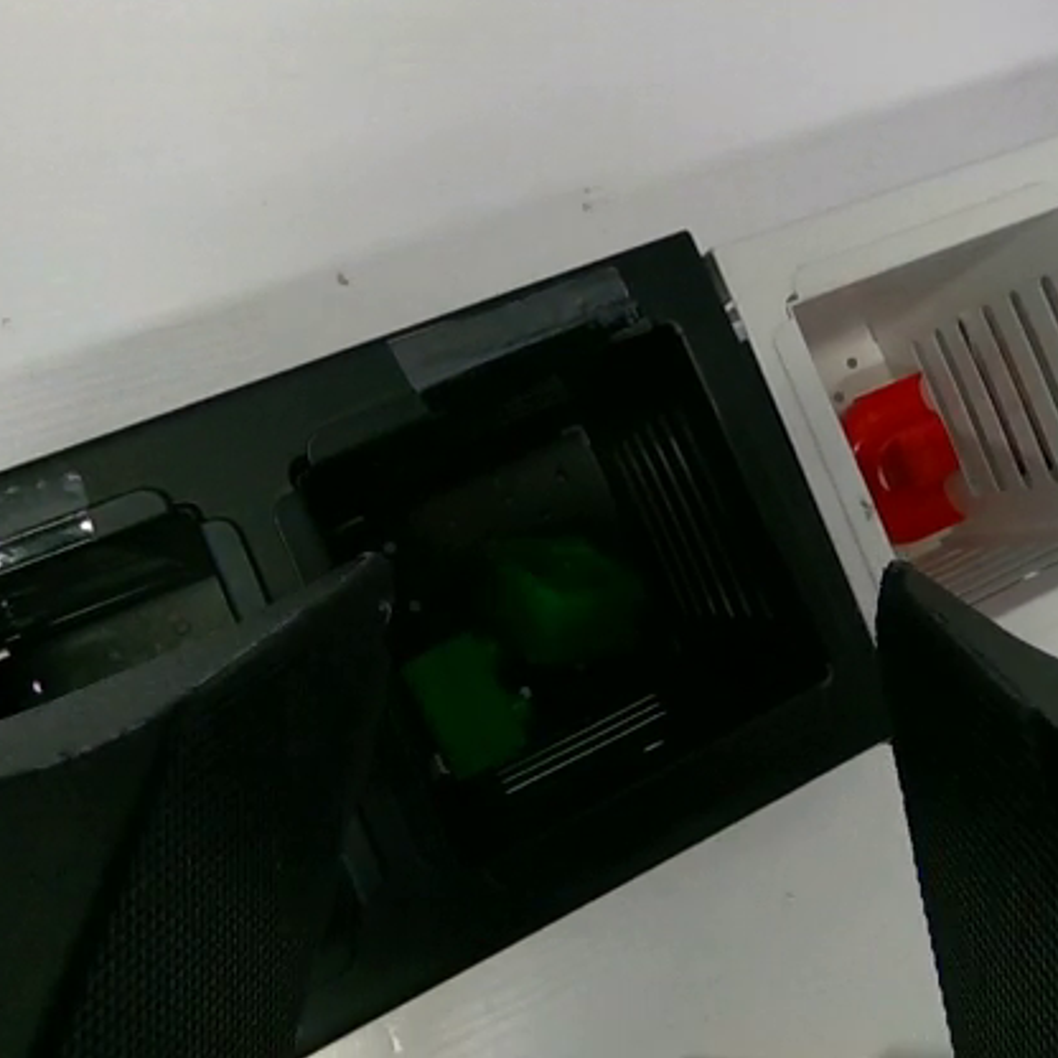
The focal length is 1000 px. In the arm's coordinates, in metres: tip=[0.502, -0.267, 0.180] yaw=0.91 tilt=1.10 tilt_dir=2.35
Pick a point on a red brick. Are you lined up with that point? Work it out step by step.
Red brick: pixel (899, 459)
Where the gripper would land if lowered vertically: (548, 608)
Error right in the image ≈ 0.107 m
Error up in the image ≈ 0.049 m
Image right, in the arm's axes = (cos(yaw), sin(yaw)) = (cos(0.91), sin(0.91)) = (0.614, 0.790)
Image up, in the arm's axes = (-sin(yaw), cos(yaw)) = (-0.790, 0.614)
Move = error right × image right + error up × image up = 0.107 × (0.614, 0.790) + 0.049 × (-0.790, 0.614) = (0.027, 0.115) m
Target = tip + move = (0.502, -0.267) + (0.027, 0.115) = (0.529, -0.152) m
Length of the move = √(0.027² + 0.115²) = 0.118 m
Lined up (within 0.02 m)? 0.118 ≥ 0.02, so no
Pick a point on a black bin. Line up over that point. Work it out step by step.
Black bin: pixel (700, 387)
Where the gripper would land if lowered vertically: (548, 608)
Error right in the image ≈ 0.020 m
Error up in the image ≈ 0.040 m
Image right, in the arm's axes = (cos(yaw), sin(yaw)) = (cos(0.91), sin(0.91)) = (0.614, 0.790)
Image up, in the arm's axes = (-sin(yaw), cos(yaw)) = (-0.790, 0.614)
Move = error right × image right + error up × image up = 0.020 × (0.614, 0.790) + 0.040 × (-0.790, 0.614) = (-0.019, 0.040) m
Target = tip + move = (0.502, -0.267) + (-0.019, 0.040) = (0.483, -0.227) m
Length of the move = √((-0.019)² + 0.040²) = 0.044 m
Lined up before the move (within 0.02 m)? 0.044 ≥ 0.02, so no
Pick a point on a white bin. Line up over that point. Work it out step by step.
White bin: pixel (1056, 349)
Where the gripper would land if lowered vertically: (548, 608)
Error right in the image ≈ 0.116 m
Error up in the image ≈ 0.064 m
Image right, in the arm's axes = (cos(yaw), sin(yaw)) = (cos(0.91), sin(0.91)) = (0.614, 0.790)
Image up, in the arm's axes = (-sin(yaw), cos(yaw)) = (-0.790, 0.614)
Move = error right × image right + error up × image up = 0.116 × (0.614, 0.790) + 0.064 × (-0.790, 0.614) = (0.021, 0.131) m
Target = tip + move = (0.502, -0.267) + (0.021, 0.131) = (0.523, -0.136) m
Length of the move = √(0.021² + 0.131²) = 0.133 m
Lined up before the move (within 0.02 m)? 0.133 ≥ 0.02, so no
